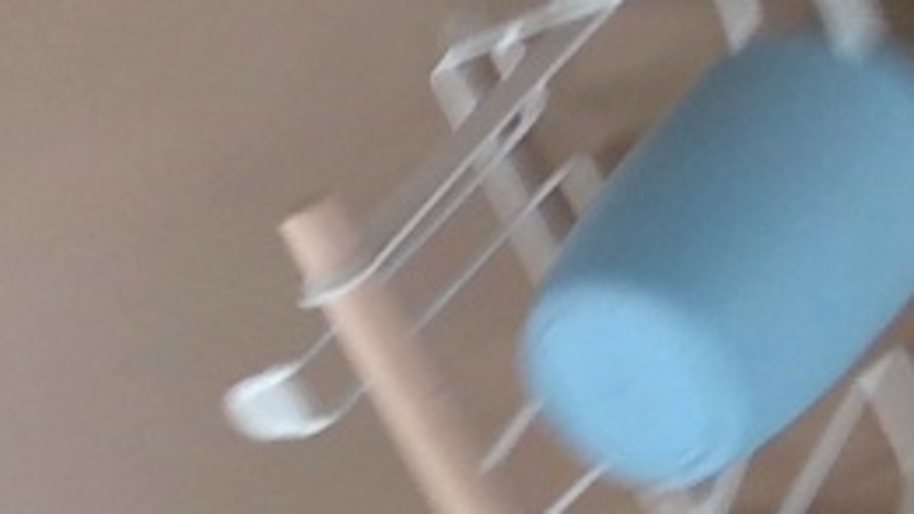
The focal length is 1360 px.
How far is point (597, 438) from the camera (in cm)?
29.8
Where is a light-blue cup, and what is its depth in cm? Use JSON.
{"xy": [758, 257], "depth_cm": 28.1}
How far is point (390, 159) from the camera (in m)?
0.496
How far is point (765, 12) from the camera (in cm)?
39.1
